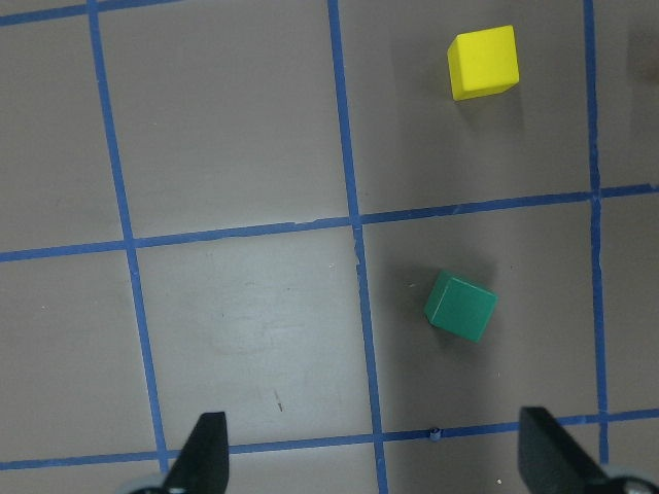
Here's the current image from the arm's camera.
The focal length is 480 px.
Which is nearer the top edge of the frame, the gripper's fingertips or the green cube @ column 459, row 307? the green cube @ column 459, row 307
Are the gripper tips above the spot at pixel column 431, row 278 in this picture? no
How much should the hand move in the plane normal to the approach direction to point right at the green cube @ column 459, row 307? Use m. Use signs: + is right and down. [0.105, 0.030]
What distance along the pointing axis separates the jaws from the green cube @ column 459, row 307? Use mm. 287
